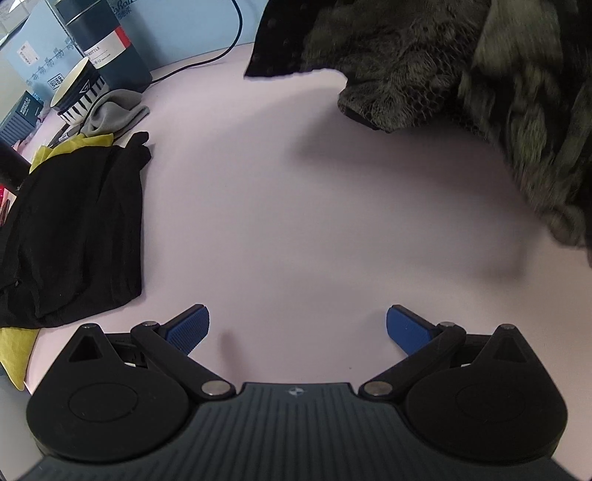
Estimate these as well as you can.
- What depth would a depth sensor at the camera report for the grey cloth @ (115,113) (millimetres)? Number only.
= 296
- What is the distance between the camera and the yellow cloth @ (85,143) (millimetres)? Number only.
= 278
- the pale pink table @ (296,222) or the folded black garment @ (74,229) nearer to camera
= pale pink table
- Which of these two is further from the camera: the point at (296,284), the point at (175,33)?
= point at (175,33)
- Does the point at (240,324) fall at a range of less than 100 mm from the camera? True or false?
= false
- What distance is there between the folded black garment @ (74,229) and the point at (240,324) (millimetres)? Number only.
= 234
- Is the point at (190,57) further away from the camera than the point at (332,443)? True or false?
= true
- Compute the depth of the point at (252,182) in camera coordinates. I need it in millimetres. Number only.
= 235
